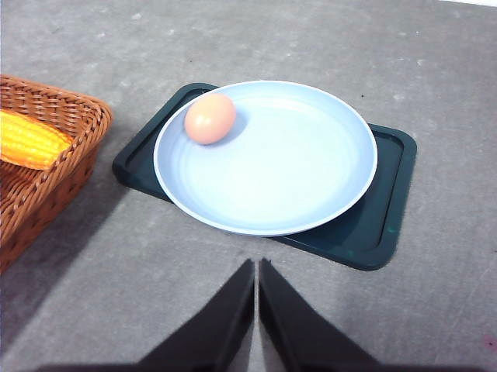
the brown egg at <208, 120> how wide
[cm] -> 4.4 centimeters
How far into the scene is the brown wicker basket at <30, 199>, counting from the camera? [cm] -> 24.4 centimeters
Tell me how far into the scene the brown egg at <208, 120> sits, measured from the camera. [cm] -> 32.9 centimeters
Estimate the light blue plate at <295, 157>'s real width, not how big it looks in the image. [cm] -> 19.4 centimeters
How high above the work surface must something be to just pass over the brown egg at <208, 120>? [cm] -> 4.7 centimeters
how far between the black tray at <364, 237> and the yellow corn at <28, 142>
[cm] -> 29.5 centimeters
